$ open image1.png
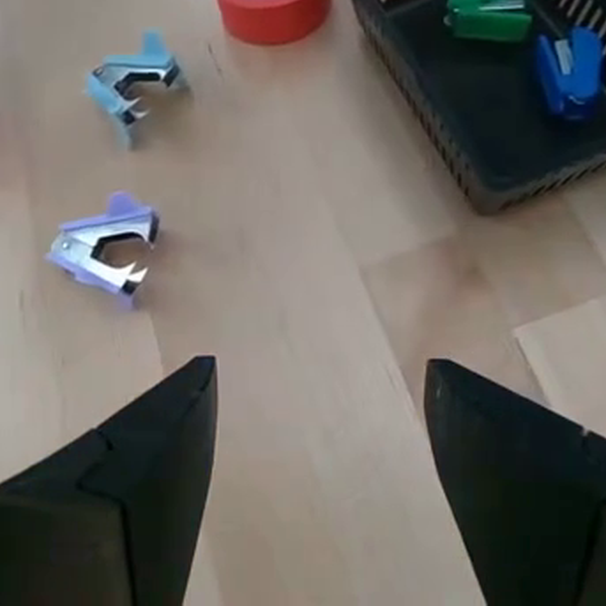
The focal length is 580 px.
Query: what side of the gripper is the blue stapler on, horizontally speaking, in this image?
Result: right
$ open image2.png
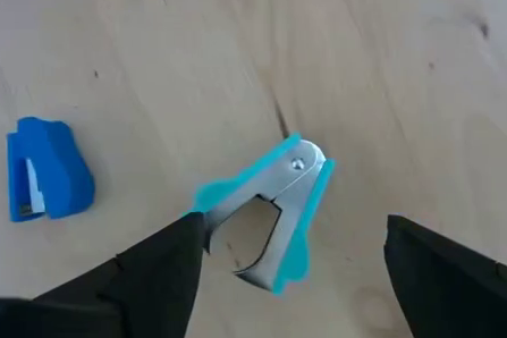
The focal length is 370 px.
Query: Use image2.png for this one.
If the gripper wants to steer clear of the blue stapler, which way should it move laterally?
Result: right
